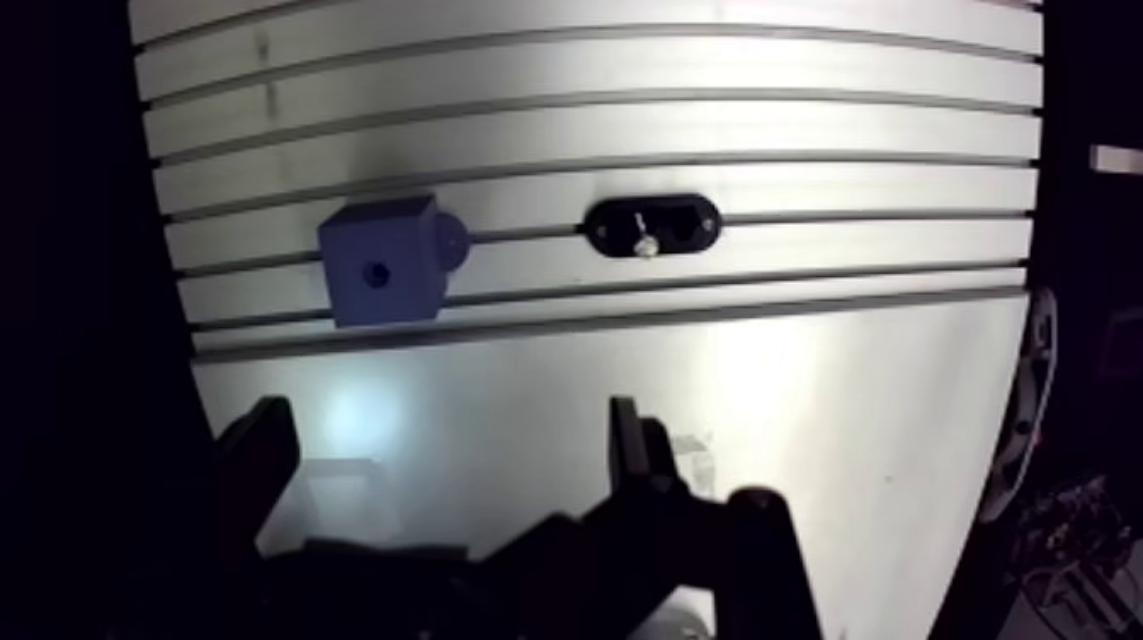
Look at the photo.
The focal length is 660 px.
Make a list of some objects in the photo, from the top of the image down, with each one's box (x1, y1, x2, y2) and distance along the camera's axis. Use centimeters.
blue plastic block: [318, 196, 469, 327], 42.8 cm
silver metal bolt: [633, 213, 660, 259], 45.1 cm

